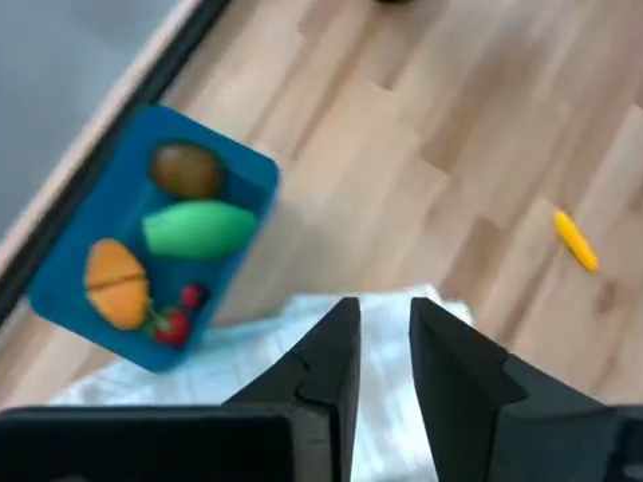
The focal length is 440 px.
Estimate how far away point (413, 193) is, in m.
0.425
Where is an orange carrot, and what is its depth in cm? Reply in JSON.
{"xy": [115, 283], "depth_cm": 35.5}
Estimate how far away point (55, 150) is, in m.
1.222
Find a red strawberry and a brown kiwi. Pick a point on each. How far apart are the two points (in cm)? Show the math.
Red strawberry: at (177, 317), depth ~ 36.3 cm
Brown kiwi: at (185, 166), depth ~ 36.2 cm
Difference across the image ~ 12.7 cm
Depth difference = 36.3 - 36.2 = 0.1 cm
Straight-line distance = sqrt(difference across the image**2 + depth difference**2) = sqrt(12.7**2 + 0.1**2) = 12.7 cm
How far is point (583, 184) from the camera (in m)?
0.441
